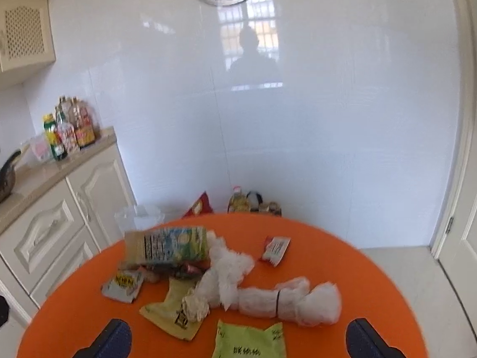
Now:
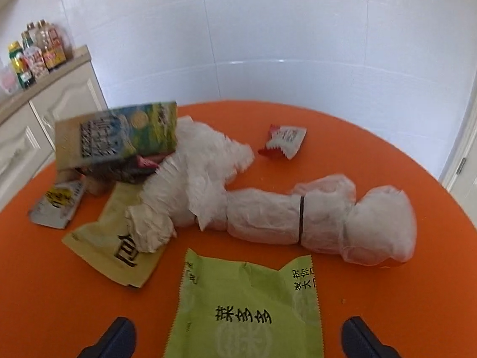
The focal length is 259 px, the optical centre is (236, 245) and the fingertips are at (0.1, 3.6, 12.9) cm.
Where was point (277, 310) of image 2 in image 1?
[263, 349]
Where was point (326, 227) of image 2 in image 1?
[289, 308]
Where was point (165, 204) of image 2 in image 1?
[205, 295]
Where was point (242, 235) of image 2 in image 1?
[246, 313]
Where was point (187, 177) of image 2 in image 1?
[218, 284]
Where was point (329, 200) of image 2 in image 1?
[292, 293]
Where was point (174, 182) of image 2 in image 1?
[210, 284]
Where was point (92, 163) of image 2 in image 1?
[153, 263]
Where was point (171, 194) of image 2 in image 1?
[208, 290]
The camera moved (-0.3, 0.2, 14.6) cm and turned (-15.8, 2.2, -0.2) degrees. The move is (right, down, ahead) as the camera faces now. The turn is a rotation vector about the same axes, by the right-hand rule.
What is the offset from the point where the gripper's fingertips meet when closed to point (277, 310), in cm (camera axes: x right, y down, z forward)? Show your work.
Same point in image 1: (263, 349)
Lens distortion: too large to triangulate
Depth ≈ 12.8 cm
Right of the camera = (x − centre x) × depth ÷ focal length = (277 − 236) × 12.8 ÷ 259 = 2.0 cm
Down from the camera = (y − centre y) × depth ÷ focal length = (310 − 245) × 12.8 ÷ 259 = 3.2 cm
From the fingertips = (right, down, depth) − fingertips = (2.0, 3.2, 12.8) − (0.1, 3.6, 12.9) = (1.9, -0.4, -0.1) cm
Between the fingers? yes
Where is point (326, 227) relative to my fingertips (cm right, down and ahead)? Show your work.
Same point in image 1: (289, 308)
Lens distortion: small
Corrected for the turn = (289, 308) rotated by (15.8, -2.2, 0.2) degrees = (277, 235)
Disparity in x = 277 − 326 = -49 px
Pixels from centre = 277 − 236 = 41 px
Depth = (focal length × move right − pixels from centre × move ahead) ÷ disparity = (259 × (-0.3) − 41 × 14.6) ÷ (-49) = (-77.7 − 598.6) ÷ (-49) = -676.3 ÷ (-49) = 13.8 cm
Right of the camera ≈ 5.0 cm
Down from the camera ≈ -1.0 cm
From the fingertips = (right, down, depth) − fingertips = (5.0, -1.0, 13.8) − (0.1, 3.6, 12.9) = (4.9, -4.6, 0.9) cm
Between the fingers? no
